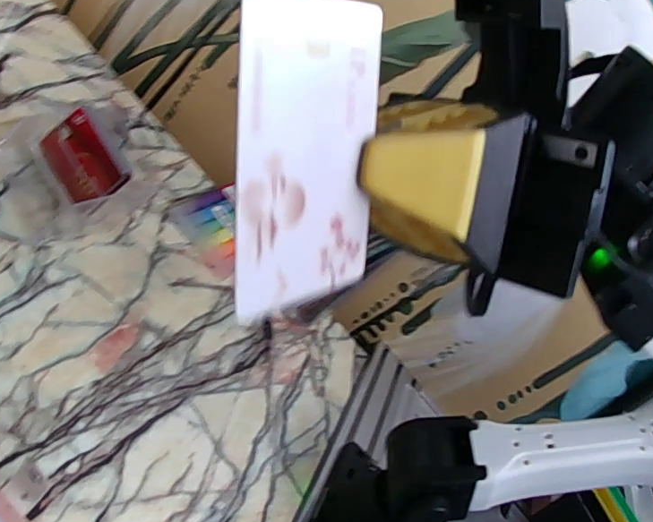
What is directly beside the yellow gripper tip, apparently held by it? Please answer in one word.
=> Card
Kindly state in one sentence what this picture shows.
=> The picture shows a yellow-tipped robotic gripper holding a pale card near a marble-patterned surface, with printed cardboard behind it.
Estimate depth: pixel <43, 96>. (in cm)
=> Roughly 56.9 cm from the viewpoint.
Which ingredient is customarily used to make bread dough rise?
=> Yeast
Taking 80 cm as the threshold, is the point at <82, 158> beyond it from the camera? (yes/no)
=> no
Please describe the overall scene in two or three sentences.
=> A robotic gripper with yellow fingertips holds up a pale card bearing faint reddish markings. To the left is a marble-patterned surface with a red item in a clear container and a small multicoloured item. Brown cardboard with dark green printed designs, a white and black mechanical part and other equipment are visible around the gripper.
